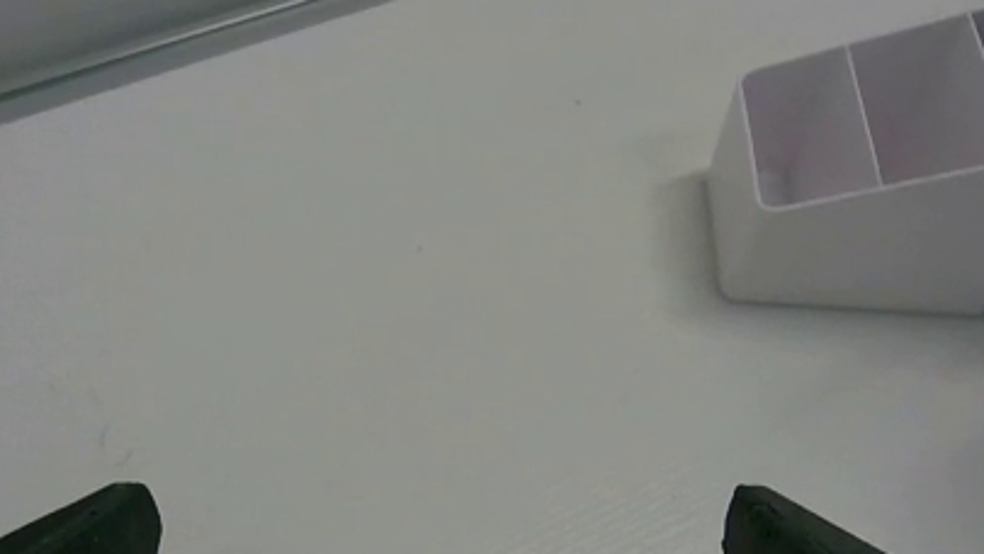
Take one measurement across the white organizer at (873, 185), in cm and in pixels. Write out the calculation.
Physical size ≈ 14.1 cm
Edges: (897, 35), (971, 312)
Size in the image = √((971 − 897)² + (312 − 35)²) = 287 px
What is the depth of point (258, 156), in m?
0.52
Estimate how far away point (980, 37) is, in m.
0.44
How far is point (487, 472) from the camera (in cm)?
43.1
